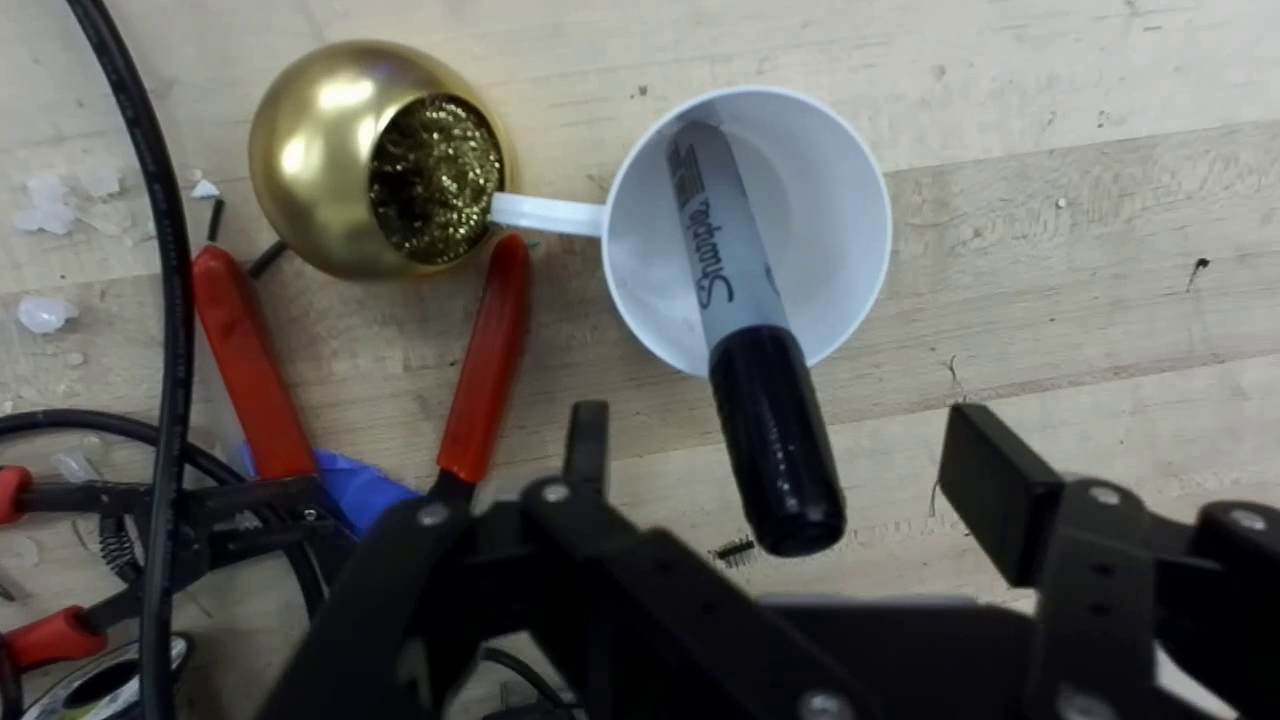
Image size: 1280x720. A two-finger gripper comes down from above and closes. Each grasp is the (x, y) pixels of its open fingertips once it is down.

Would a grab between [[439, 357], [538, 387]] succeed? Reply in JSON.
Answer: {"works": true}

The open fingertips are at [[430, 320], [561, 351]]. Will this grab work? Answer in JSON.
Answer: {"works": false, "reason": "blocked"}

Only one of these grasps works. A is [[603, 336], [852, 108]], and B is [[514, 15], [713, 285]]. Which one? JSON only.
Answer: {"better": "A", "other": "finger_hits_object"}

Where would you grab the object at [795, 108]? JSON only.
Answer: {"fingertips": [[616, 351], [844, 100]]}

